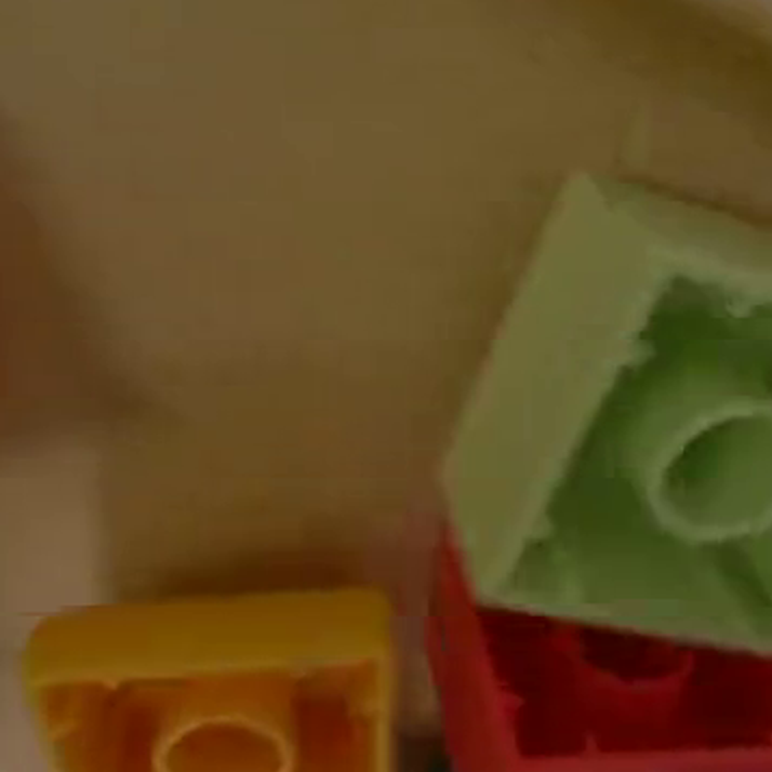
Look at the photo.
<question>How far does the camera sit from the light green block at <719, 409>?
[A] 4.0 inches [B] 2.6 inches</question>
<answer>[B]</answer>
<question>Is the red block at <628, 764> on the gripper's right or left side?
[A] left [B] right</question>
<answer>[B]</answer>
<question>In the tool frame, where vertically is the light green block at <719, 409> compared with the gripper's line of pointing?
[A] down 1.8 inches [B] up 1.8 inches</question>
<answer>[B]</answer>
<question>On which side, left or right, of the fingers is the orange-yellow block at <219, 727>?
[A] left [B] right</question>
<answer>[A]</answer>
<question>how far is the light green block at <719, 409> off the gripper centerline, left or right?
[A] right 1.2 inches [B] left 1.2 inches</question>
<answer>[A]</answer>
